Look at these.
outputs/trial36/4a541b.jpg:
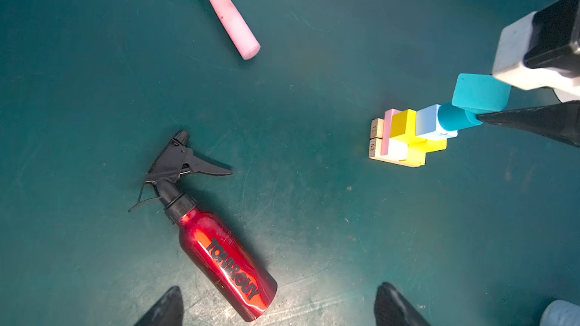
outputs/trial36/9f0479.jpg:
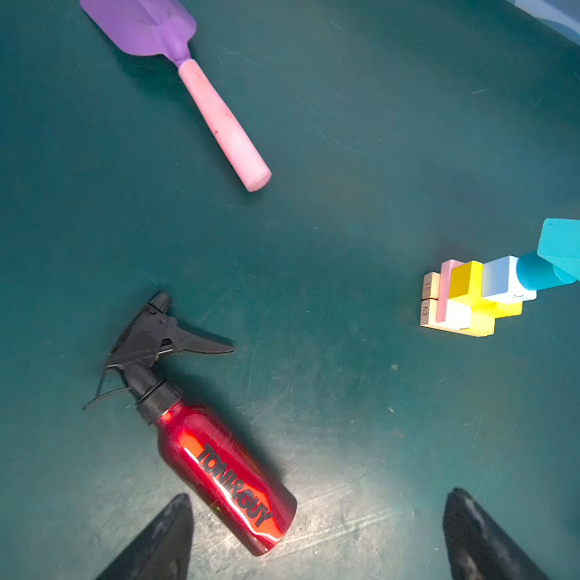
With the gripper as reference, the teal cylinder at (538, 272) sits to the right.
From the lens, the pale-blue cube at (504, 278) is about 0.267 metres away.
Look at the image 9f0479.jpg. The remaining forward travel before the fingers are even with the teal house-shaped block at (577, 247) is 0.152 metres.
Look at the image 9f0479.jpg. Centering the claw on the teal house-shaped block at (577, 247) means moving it 0.176 metres right and 0.032 metres up.
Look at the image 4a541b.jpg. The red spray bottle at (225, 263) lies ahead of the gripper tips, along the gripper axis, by 0.110 metres.
